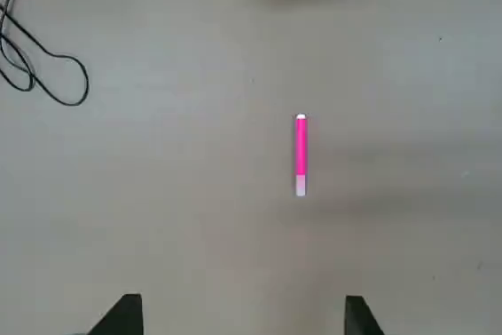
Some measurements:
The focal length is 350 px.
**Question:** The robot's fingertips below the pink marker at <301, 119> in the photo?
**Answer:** yes

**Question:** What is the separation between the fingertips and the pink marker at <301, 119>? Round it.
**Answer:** 43 centimeters

